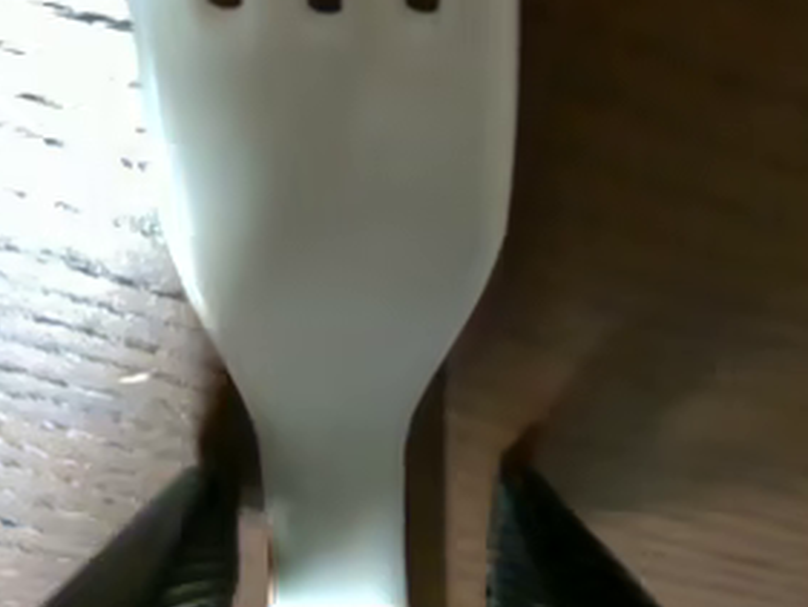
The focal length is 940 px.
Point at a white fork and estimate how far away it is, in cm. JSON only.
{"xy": [329, 116], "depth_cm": 6.3}
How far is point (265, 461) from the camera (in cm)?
8.2
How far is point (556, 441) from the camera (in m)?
0.092
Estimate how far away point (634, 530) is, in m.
0.100
